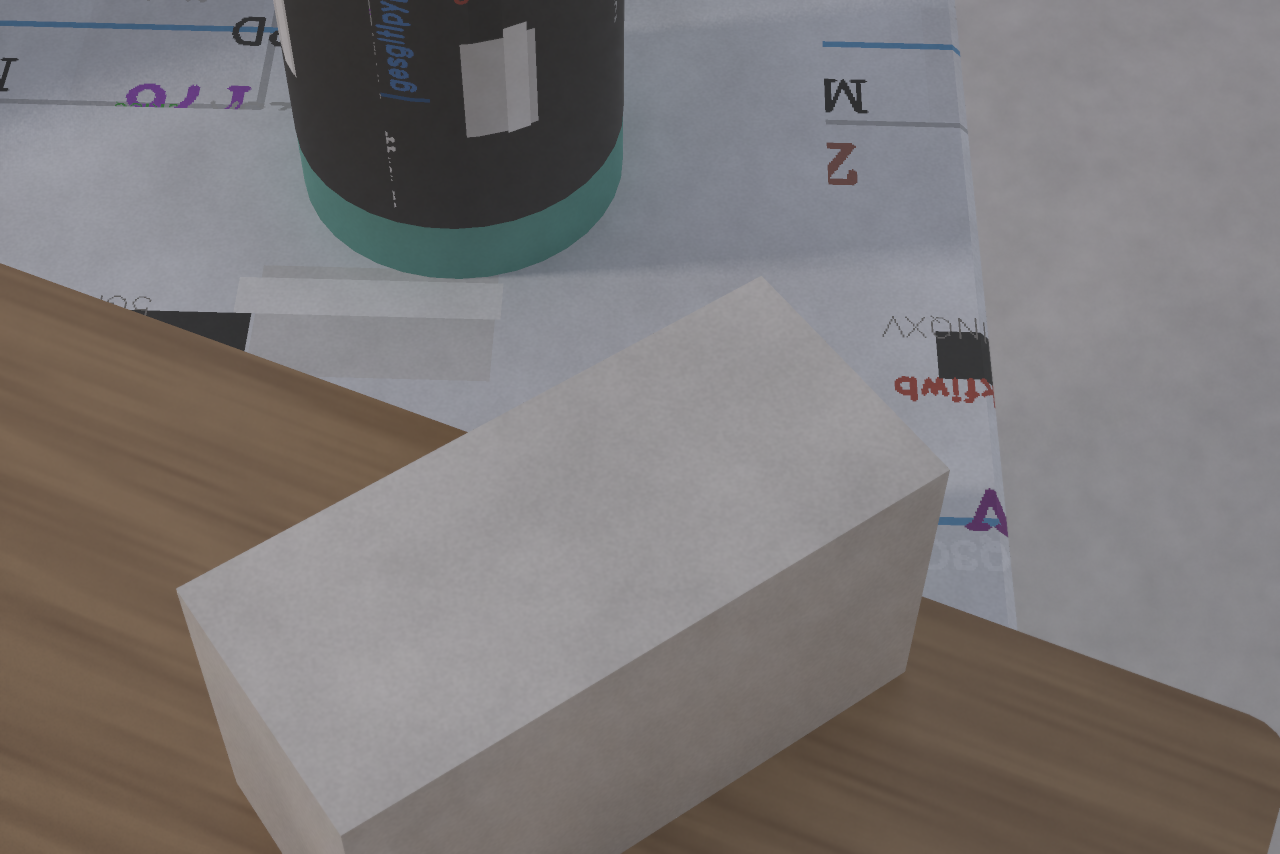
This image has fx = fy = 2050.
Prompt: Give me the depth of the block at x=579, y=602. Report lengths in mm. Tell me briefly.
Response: The block at x=579, y=602 appears at a camera distance of 298 mm.

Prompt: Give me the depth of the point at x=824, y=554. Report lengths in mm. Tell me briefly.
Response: The point at x=824, y=554 appears at a camera distance of 307 mm.

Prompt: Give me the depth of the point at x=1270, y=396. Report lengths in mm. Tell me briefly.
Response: The point at x=1270, y=396 appears at a camera distance of 1410 mm.

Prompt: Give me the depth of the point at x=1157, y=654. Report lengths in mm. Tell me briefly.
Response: The point at x=1157, y=654 appears at a camera distance of 1285 mm.

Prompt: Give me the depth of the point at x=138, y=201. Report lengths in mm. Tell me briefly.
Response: The point at x=138, y=201 appears at a camera distance of 429 mm.

